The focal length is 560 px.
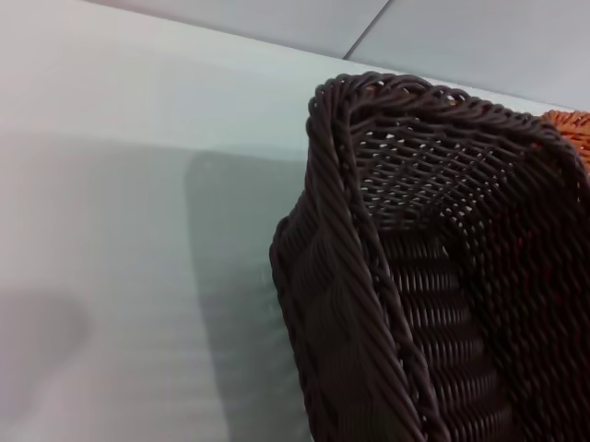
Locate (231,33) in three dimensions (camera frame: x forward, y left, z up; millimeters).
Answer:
(461, 46, 155)

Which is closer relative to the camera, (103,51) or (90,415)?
(90,415)

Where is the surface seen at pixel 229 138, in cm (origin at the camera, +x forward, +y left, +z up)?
(40.4, 4.3, 6.1)

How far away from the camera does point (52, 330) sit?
0.932ft

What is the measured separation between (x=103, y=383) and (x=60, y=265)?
68 millimetres

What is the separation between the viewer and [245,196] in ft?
1.264

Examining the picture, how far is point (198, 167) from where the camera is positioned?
0.379 metres

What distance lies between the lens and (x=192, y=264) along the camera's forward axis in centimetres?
33.9

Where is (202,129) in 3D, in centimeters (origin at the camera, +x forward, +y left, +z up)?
(39.7, 6.1, 6.7)

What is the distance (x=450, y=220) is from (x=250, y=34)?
0.221m

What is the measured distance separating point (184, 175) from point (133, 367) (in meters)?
0.132

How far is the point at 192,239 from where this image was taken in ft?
1.143

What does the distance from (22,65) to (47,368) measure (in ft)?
0.635

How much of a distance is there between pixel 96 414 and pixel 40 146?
158 mm

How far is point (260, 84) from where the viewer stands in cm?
45.1

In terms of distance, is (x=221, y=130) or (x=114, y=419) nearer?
(x=114, y=419)

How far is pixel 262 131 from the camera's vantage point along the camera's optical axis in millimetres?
424

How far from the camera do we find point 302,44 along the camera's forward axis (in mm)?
491

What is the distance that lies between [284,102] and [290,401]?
0.780ft

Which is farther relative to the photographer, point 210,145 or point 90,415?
point 210,145

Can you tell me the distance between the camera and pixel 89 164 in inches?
13.43
